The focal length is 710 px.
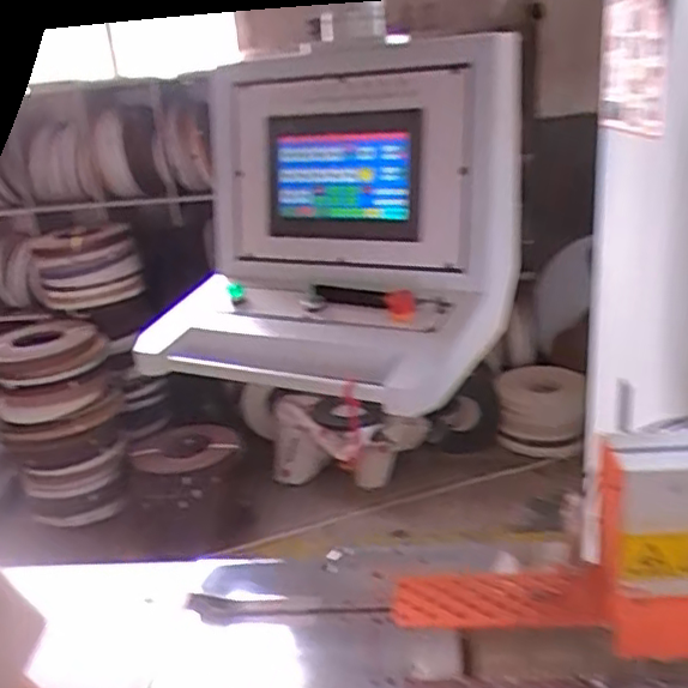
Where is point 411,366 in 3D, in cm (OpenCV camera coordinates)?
(8.7, 2.9, 91.7)

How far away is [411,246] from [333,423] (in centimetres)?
168.6

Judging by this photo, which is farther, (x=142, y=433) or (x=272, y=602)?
(x=142, y=433)

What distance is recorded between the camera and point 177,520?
98.36 inches

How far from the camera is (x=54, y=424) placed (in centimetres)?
255.0

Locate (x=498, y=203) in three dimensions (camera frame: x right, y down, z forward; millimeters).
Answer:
(221, -202, 1017)

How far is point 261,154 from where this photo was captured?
1110 millimetres

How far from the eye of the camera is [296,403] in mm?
2751

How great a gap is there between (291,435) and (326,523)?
36.3cm

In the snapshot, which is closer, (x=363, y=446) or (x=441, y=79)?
(x=441, y=79)

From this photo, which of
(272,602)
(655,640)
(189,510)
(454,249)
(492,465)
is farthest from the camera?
(492,465)

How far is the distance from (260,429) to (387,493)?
58.2 centimetres

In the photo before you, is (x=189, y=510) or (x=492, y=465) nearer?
(x=189, y=510)

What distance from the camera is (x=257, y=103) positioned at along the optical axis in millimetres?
1091

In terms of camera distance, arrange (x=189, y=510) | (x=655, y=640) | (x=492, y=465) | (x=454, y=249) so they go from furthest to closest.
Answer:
(x=492, y=465), (x=189, y=510), (x=454, y=249), (x=655, y=640)

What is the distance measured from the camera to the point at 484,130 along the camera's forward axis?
959 mm

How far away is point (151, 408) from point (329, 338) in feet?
6.060

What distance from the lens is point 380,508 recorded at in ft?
8.717

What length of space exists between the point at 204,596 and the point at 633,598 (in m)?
0.521

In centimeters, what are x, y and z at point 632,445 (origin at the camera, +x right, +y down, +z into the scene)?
(29.4, 10.3, 72.4)

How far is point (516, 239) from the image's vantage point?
108.0 cm

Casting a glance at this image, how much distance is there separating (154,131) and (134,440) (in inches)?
46.85

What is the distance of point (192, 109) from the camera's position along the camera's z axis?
2.569 metres
